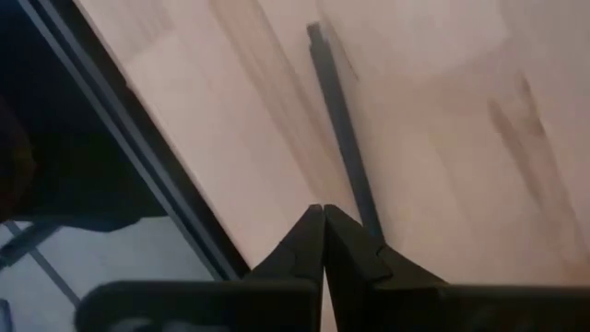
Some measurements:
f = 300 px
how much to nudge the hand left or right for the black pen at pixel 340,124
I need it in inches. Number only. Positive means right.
+0.5
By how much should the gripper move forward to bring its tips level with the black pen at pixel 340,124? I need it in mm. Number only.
61
